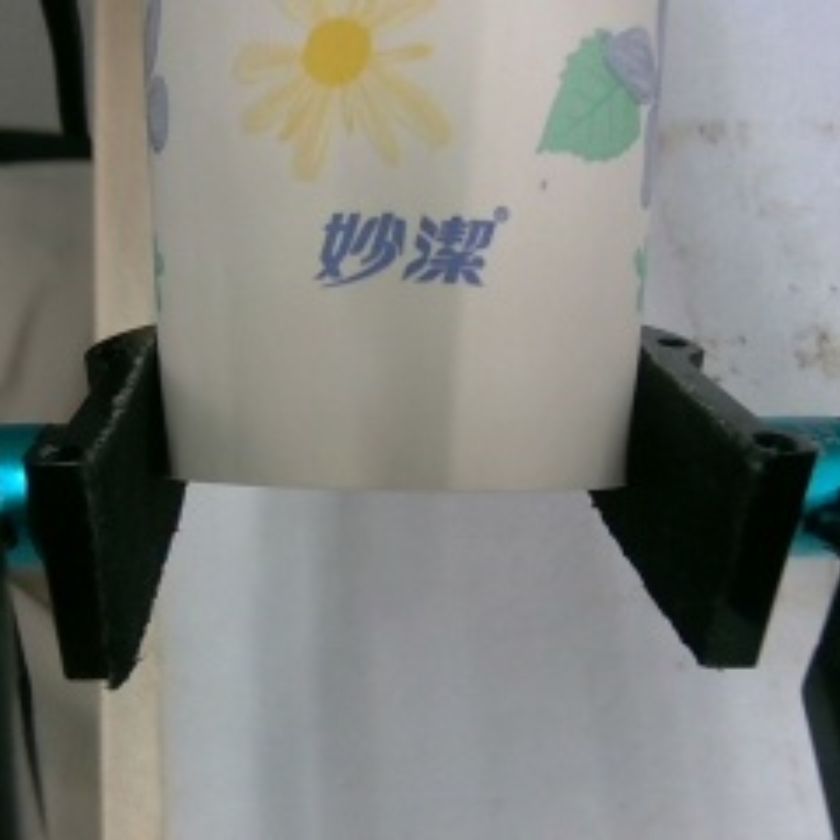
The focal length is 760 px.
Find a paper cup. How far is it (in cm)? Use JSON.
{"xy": [400, 141], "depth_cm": 7.4}
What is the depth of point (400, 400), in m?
0.08
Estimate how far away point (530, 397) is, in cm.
7.9
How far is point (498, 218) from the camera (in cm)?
7.6
